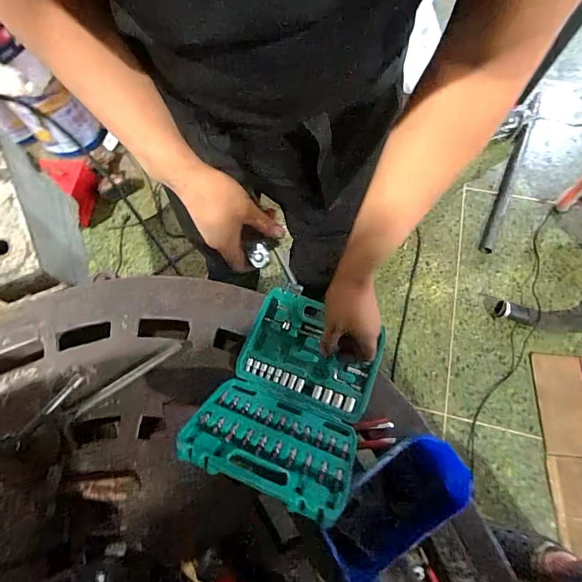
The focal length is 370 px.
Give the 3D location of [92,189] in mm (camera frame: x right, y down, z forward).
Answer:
(-769, -394, 1427)

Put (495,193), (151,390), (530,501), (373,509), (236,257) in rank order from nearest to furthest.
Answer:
(236,257) < (373,509) < (151,390) < (530,501) < (495,193)

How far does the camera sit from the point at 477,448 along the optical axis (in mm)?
1088

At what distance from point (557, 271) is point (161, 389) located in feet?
4.272

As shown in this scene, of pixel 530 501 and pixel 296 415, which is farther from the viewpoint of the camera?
pixel 530 501

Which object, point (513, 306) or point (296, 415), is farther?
point (513, 306)

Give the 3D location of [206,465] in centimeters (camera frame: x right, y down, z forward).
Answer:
(-11.5, 23.8, 51.7)

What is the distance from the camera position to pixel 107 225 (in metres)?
1.418

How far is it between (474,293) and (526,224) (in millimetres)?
349

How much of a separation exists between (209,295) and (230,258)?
319 mm

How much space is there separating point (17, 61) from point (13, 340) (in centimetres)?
102.7

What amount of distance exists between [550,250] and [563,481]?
0.731 meters

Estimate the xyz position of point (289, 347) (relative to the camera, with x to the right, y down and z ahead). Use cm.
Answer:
(-0.4, 10.8, 71.2)

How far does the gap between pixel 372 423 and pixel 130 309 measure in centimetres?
52.7

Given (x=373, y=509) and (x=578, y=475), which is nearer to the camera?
(x=373, y=509)

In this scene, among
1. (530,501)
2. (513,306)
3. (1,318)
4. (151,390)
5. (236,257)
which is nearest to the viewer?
(236,257)

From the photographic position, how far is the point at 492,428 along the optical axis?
1.107 metres

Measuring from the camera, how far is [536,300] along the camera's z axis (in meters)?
1.219

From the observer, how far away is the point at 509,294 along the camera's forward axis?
4.058 ft

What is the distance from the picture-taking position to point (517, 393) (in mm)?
1142

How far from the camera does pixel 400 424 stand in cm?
66.8

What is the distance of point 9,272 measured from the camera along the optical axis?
0.806m

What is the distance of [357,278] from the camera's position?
1.453 ft
